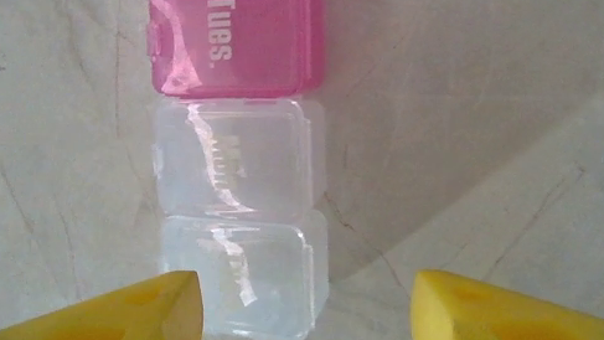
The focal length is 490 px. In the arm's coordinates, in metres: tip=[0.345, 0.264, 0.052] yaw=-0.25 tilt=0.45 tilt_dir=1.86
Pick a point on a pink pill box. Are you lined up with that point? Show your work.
Pink pill box: pixel (227, 32)
Where the gripper would land: (335, 242)
Error right in the image: about -0.023 m
Error up in the image: about 0.052 m
Image right, in the arm's axes = (cos(yaw), sin(yaw)) = (cos(-0.25), sin(-0.25)) = (0.969, -0.247)
Image up, in the arm's axes = (-sin(yaw), cos(yaw)) = (0.247, 0.969)
Move = error right * image right + error up * image up = -0.023 * (0.969, -0.247) + 0.052 * (0.247, 0.969) = (-0.009, 0.056) m
Target = tip + move = (0.345, 0.264) + (-0.009, 0.056) = (0.336, 0.320) m
Length of the move = sqrt((-0.009)^2 + 0.056^2) = 0.057 m
Lined up (within 0.02 m)? 0.057 >= 0.02, so no
